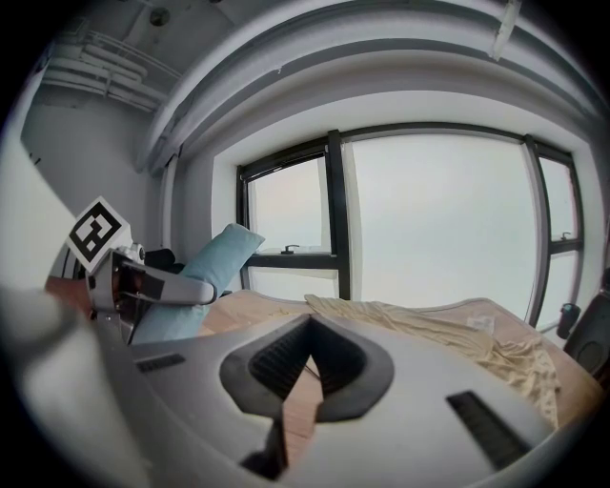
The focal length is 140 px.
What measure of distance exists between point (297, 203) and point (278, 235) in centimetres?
31.1

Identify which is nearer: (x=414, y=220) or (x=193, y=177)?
(x=414, y=220)

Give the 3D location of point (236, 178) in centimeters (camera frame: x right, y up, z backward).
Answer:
(-67.7, 59.1, -122.3)

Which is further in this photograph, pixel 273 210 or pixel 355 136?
pixel 273 210

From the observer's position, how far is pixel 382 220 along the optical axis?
0.861 meters

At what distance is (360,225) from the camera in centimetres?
91.9

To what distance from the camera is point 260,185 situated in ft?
4.049

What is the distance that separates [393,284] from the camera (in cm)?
84.4

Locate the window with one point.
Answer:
[438,218]

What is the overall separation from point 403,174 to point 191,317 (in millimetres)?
1128

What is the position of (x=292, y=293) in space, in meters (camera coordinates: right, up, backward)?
(-0.131, -0.424, -1.125)

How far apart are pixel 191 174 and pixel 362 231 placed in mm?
1728

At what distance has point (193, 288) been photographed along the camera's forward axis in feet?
0.397

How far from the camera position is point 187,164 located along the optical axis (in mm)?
1248

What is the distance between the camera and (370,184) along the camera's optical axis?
2.890 ft

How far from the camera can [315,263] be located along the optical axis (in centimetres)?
99.2

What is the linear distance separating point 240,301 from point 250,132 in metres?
1.091

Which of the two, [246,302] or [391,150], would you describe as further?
[391,150]
